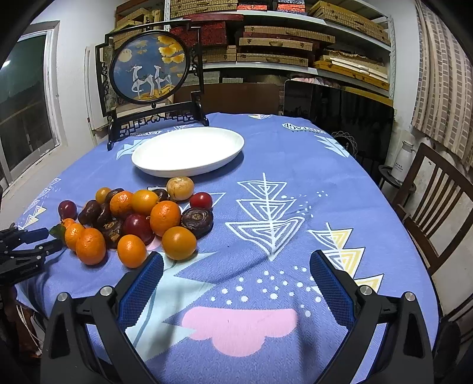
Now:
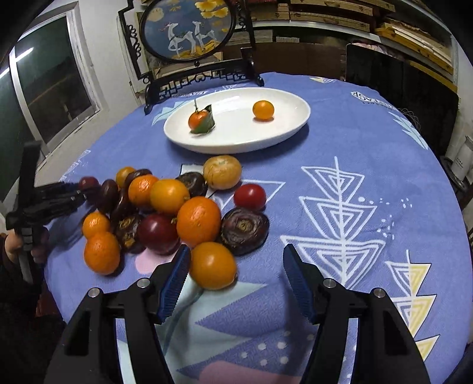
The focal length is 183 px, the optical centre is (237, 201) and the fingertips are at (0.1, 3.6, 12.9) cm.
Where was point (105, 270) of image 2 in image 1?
[95, 260]
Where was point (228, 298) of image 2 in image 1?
[193, 261]
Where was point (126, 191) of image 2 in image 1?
[108, 205]
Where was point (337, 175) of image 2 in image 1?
[264, 184]
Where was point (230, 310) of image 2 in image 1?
[196, 268]
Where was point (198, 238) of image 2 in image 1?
[165, 227]
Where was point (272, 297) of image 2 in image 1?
[225, 257]
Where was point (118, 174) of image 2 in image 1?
[97, 193]
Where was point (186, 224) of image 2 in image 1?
[156, 218]
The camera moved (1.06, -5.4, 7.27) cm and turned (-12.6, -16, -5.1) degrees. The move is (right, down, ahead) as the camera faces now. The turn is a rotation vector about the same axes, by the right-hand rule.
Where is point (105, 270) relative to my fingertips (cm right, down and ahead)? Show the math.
Same point in image 1: (95, 260)
Lens distortion: too large to triangulate
Depth ≈ 13.4 cm
Right of the camera ≈ -13.0 cm
Down from the camera ≈ 6.8 cm
From the fingertips = (right, down, depth) − fingertips = (-13.0, 6.8, 13.4) − (0.1, 3.6, 12.9) = (-13.1, 3.2, 0.5) cm
If I closed now, would that point be between the fingertips? no
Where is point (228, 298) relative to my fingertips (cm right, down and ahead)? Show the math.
Same point in image 1: (193, 261)
Lens distortion: too large to triangulate
Depth ≈ 12.5 cm
Right of the camera ≈ -0.7 cm
Down from the camera ≈ 7.4 cm
From the fingertips = (right, down, depth) − fingertips = (-0.7, 7.4, 12.5) − (0.1, 3.6, 12.9) = (-0.8, 3.8, -0.4) cm
If I closed now, would that point be between the fingertips? no
